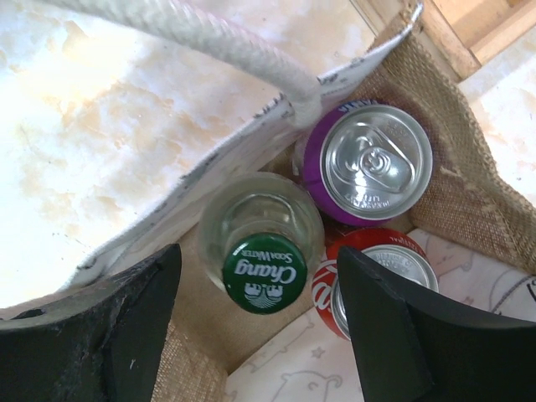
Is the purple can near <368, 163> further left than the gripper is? no
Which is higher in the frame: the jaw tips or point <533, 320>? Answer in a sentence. The jaw tips are higher in the frame.
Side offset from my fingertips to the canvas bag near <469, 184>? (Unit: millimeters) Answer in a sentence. The off-center distance of the canvas bag near <469, 184> from the gripper centerline is 92 mm right.
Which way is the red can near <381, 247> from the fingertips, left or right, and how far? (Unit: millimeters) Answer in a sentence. The off-center distance of the red can near <381, 247> from the gripper centerline is 59 mm right.
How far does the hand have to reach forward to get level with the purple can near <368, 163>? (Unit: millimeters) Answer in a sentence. For the fingertips to be even with the purple can near <368, 163>, the arm must advance 33 mm.
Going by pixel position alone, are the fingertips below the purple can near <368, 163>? Yes.
